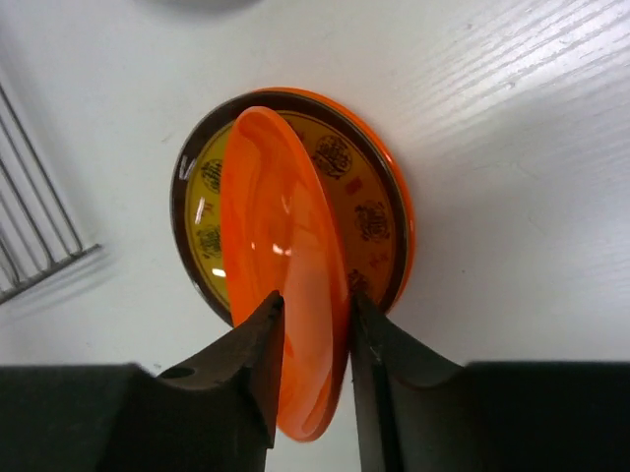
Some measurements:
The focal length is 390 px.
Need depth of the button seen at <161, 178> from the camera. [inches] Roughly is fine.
Not in the image.
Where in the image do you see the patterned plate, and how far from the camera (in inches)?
<372, 211>, 8 inches
